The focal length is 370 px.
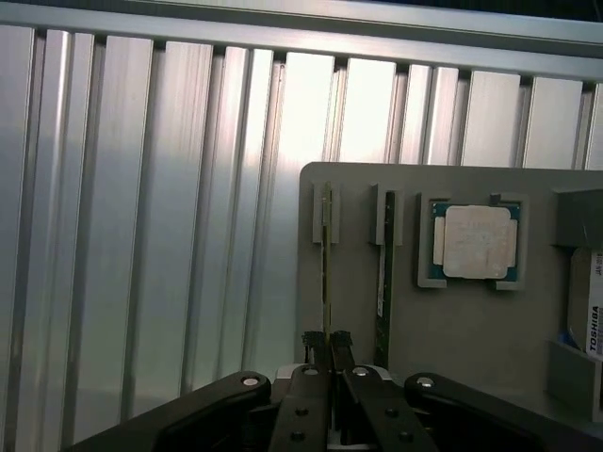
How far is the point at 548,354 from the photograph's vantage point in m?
0.23

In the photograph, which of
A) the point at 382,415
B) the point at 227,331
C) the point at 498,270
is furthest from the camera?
the point at 227,331

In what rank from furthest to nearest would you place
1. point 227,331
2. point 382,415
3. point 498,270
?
point 227,331, point 498,270, point 382,415

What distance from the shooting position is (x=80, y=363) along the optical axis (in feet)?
0.80

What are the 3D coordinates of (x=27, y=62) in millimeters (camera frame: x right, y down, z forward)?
(-179, -111, 241)

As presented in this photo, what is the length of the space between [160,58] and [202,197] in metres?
0.10

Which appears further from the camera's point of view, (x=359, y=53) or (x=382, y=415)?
(x=359, y=53)

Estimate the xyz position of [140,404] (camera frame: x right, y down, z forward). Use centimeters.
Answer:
(-10.6, 11.5, 24.3)

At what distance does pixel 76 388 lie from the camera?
245 millimetres

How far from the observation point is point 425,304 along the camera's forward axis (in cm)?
23.1

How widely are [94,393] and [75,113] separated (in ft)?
0.61

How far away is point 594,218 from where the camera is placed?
19.7cm

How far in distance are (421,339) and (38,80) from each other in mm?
301

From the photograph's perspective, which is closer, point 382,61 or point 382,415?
point 382,415

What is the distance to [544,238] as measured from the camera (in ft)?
0.75

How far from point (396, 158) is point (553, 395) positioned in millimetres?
177

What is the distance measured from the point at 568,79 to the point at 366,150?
0.449ft

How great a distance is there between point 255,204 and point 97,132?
115mm

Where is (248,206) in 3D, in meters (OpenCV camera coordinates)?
(-0.033, -0.016, 0.240)

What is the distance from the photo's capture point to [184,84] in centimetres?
23.9

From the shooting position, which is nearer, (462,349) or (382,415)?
(382,415)

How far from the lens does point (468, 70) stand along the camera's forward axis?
23.7 centimetres

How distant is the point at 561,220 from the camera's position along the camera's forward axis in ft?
0.73
